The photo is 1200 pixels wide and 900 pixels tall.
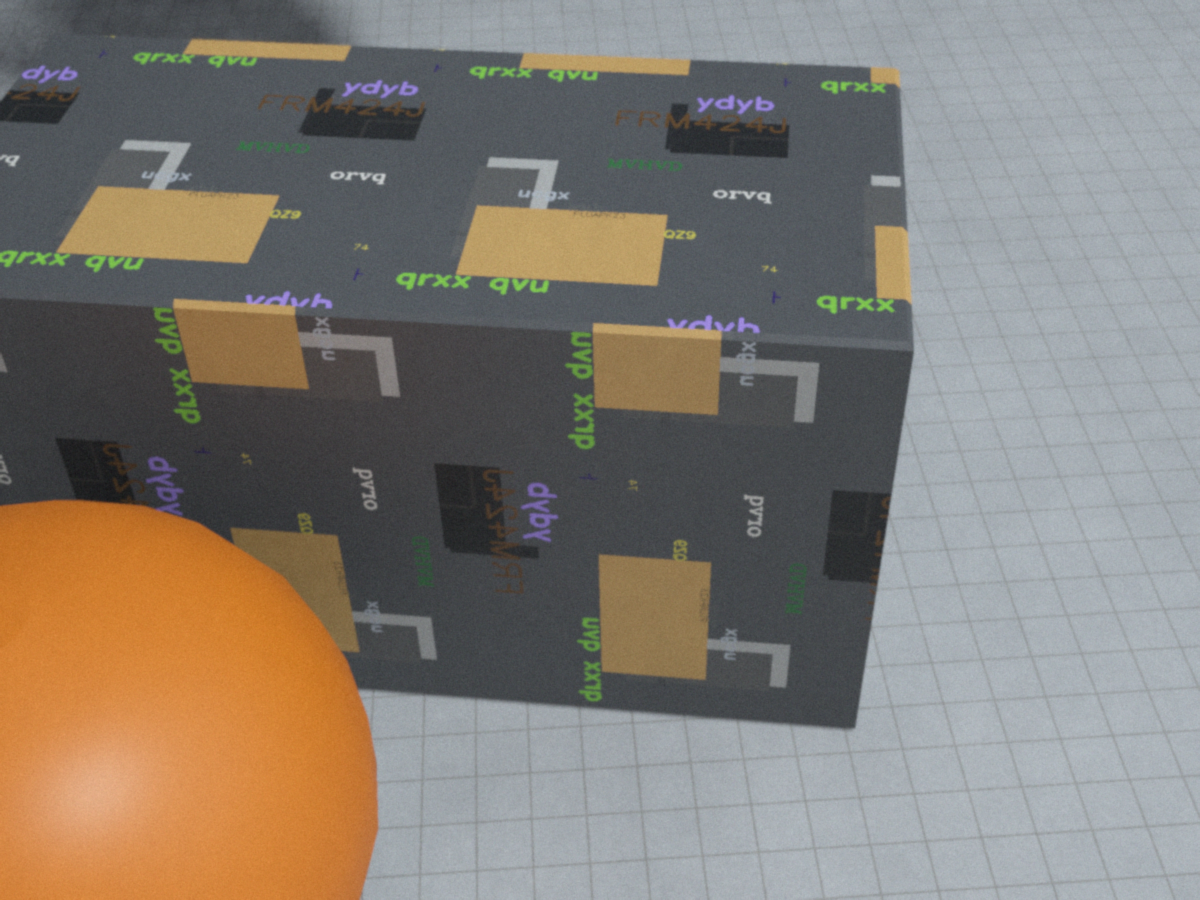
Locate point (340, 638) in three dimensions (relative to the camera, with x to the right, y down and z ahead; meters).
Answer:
(-0.039, 0.029, 0.234)

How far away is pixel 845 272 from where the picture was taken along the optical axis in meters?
0.19

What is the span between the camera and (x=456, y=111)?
0.738ft

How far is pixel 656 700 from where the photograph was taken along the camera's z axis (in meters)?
0.23

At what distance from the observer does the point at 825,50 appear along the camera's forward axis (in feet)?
1.28

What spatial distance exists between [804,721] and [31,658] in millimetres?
119

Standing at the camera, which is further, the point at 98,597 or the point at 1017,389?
the point at 1017,389

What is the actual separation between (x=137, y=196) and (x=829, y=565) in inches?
4.22

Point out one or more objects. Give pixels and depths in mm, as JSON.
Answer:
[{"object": "box", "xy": [479, 350], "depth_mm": 192}]

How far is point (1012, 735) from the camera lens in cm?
23.4

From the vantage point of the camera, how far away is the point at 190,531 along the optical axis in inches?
7.28

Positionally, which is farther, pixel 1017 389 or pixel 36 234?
pixel 1017 389

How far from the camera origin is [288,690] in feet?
0.56

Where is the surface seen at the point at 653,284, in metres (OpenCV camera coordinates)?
(0.007, -0.021, 0.193)

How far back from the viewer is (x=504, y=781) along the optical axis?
229 mm

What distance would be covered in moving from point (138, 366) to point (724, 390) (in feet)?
0.25

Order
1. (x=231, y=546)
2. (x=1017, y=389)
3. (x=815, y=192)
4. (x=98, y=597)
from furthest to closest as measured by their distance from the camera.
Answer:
(x=1017, y=389) → (x=815, y=192) → (x=231, y=546) → (x=98, y=597)

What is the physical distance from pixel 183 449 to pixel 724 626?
8.0 centimetres
